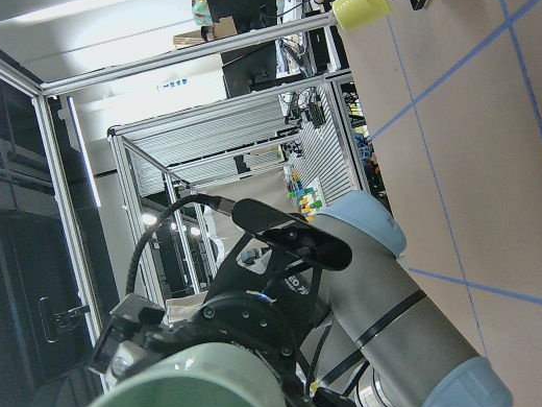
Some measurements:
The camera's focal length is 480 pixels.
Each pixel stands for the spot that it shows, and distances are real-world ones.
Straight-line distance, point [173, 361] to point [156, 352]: 2.2in.
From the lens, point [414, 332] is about 16.0in away.
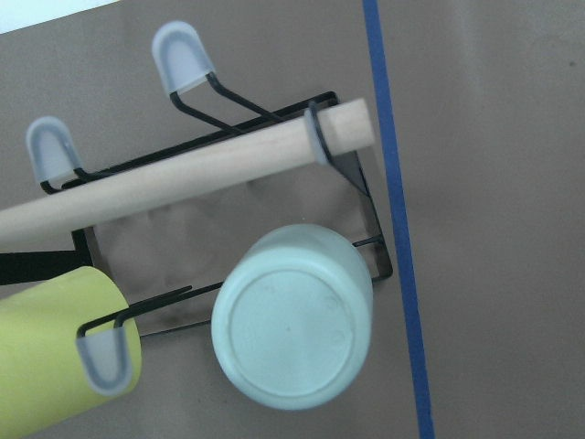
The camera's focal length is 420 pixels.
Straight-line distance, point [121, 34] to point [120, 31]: 0.1in.
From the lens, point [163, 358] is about 13.2in away.
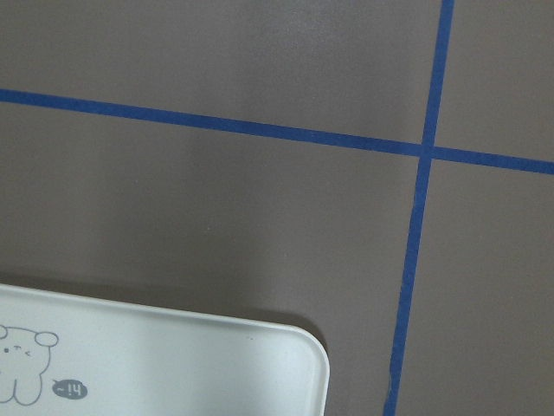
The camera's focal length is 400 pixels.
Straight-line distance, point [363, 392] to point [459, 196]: 7.0in.
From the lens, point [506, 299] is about 12.8in away.
